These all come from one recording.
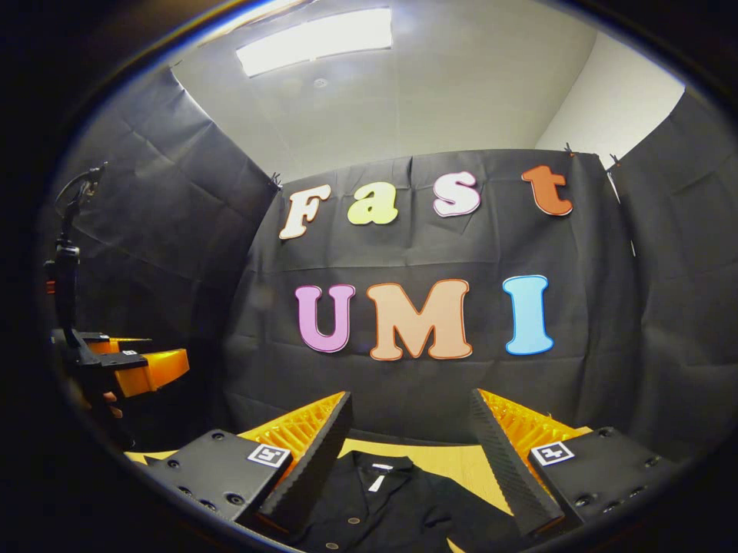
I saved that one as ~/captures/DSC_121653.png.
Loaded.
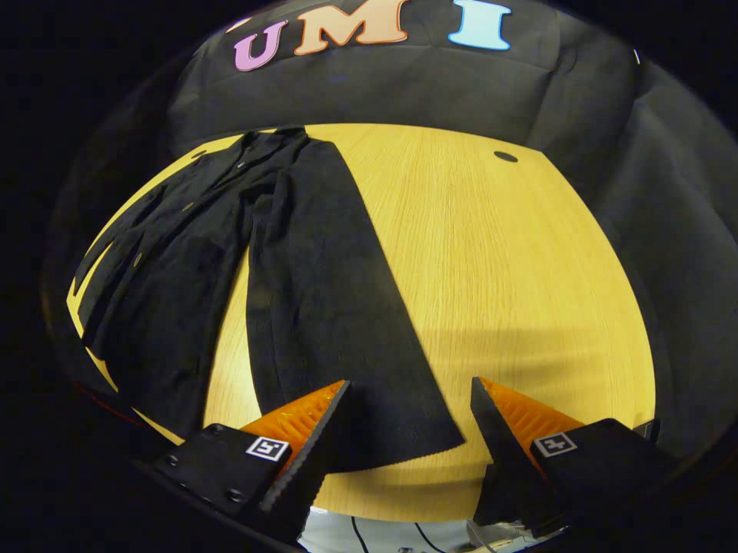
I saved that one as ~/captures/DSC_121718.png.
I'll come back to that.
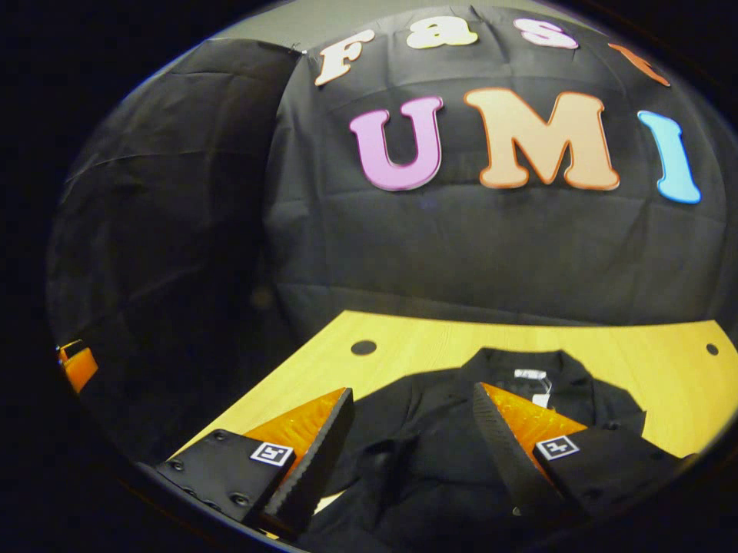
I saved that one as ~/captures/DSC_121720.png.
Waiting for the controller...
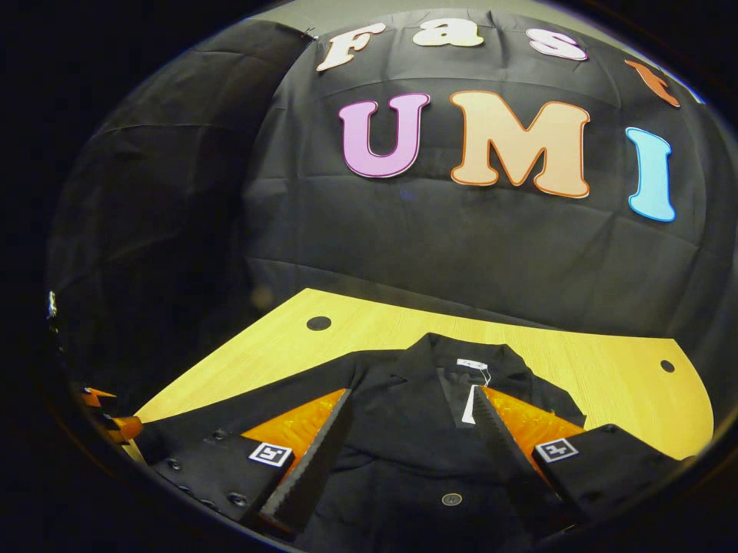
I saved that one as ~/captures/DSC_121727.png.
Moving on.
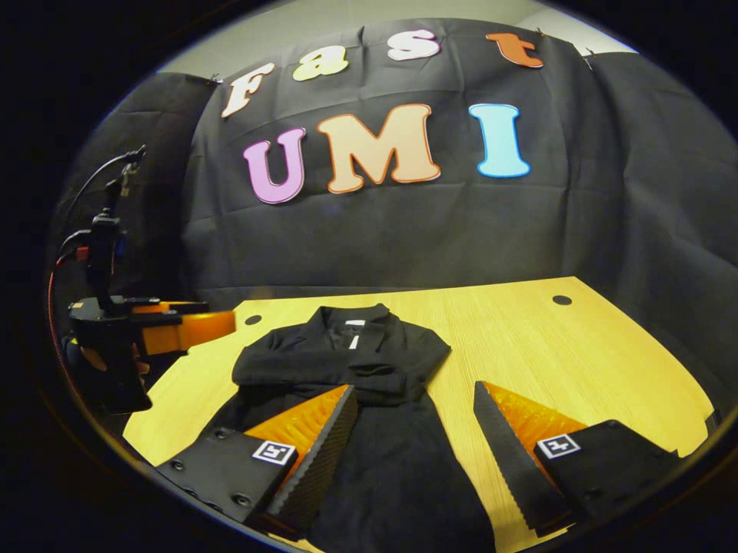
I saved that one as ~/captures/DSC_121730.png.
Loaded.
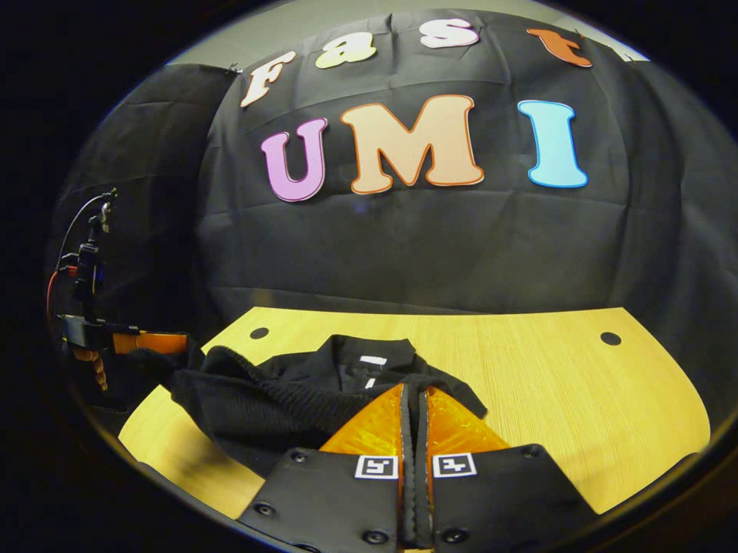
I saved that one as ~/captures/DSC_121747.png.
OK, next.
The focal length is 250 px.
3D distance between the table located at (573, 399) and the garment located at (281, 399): 39.9cm
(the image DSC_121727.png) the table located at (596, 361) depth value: 32.5cm
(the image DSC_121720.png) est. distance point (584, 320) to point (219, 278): 114.8cm
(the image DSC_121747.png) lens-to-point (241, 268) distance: 94.2cm
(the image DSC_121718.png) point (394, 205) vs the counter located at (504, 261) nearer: the counter located at (504, 261)
